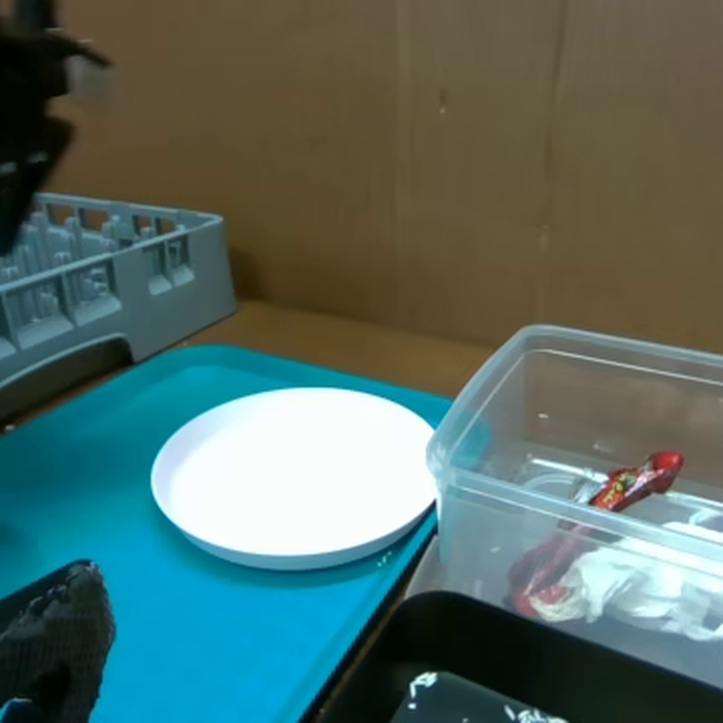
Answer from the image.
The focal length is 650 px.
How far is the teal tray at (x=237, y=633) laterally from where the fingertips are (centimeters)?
left by 8.9
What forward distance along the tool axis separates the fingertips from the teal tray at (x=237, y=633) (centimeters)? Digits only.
16.0
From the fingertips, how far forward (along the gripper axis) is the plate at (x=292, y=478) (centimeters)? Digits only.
28.0
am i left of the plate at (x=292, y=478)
Nope.
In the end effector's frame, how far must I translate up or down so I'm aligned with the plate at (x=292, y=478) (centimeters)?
down by 17.5
